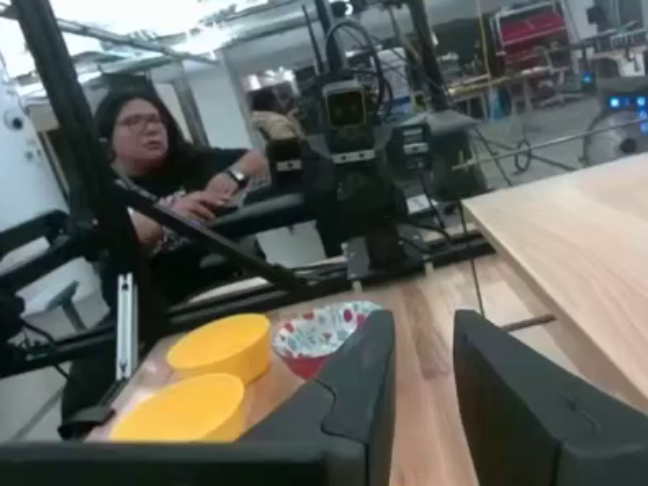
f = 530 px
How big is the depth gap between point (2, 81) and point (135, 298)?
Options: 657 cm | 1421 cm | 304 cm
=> 304 cm
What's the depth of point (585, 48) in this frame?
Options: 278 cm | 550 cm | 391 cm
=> 391 cm
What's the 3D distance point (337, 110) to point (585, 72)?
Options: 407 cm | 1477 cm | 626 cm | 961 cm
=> 407 cm
